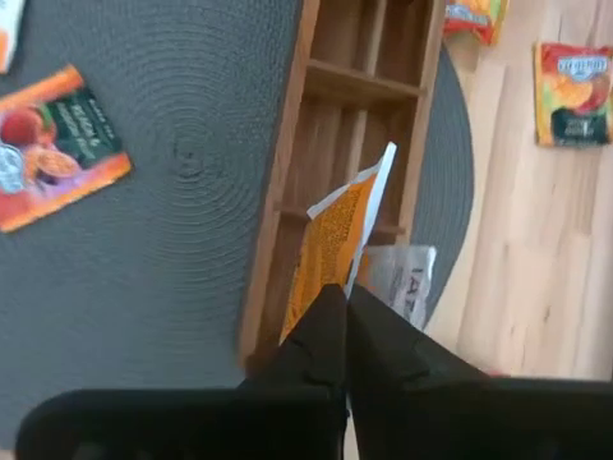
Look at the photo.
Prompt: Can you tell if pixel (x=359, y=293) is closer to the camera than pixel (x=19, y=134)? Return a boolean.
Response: true

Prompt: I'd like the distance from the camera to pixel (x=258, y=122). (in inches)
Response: 10.0 inches

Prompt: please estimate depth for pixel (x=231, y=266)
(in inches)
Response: 9.7 inches

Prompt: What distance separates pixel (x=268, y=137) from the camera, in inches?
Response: 10.1 inches

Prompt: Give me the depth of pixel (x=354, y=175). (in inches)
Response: 10.1 inches

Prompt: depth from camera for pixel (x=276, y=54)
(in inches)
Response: 10.2 inches

